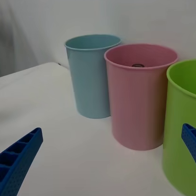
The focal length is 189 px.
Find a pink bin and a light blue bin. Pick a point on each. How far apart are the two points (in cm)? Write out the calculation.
Pink bin: pixel (140, 100), depth ~ 38.9 cm
Light blue bin: pixel (91, 77), depth ~ 50.2 cm
Gap in the image plane ~ 12.2 cm
Depth gap = 50.2 - 38.9 = 11.3 cm
Distance = sqrt(gap in the image plane**2 + depth gap**2) = sqrt(12.2**2 + 11.3**2) = 16.6 cm
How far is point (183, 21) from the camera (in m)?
0.42
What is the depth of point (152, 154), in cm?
44.4
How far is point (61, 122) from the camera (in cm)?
56.5
